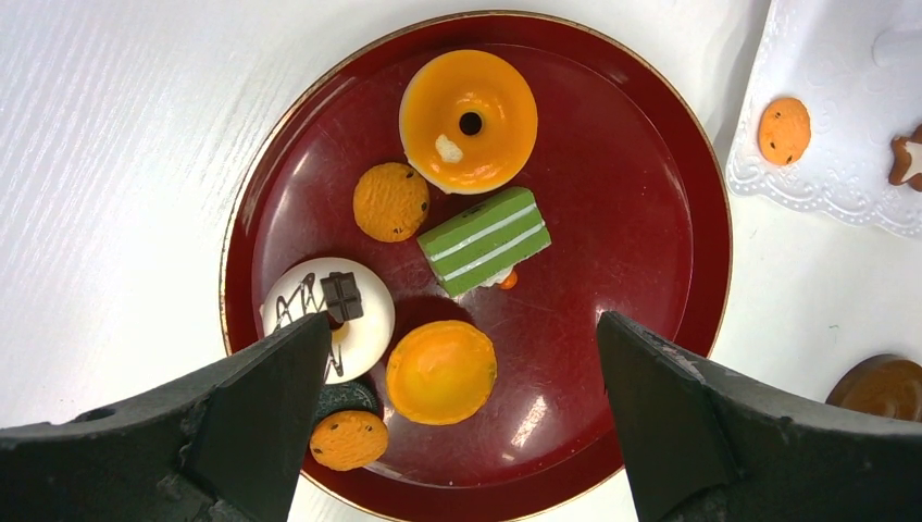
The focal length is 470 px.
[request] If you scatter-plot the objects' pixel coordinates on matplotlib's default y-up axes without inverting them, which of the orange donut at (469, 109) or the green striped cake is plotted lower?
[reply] the orange donut
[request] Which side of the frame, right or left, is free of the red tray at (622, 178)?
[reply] left
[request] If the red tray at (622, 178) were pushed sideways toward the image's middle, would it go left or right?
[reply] left
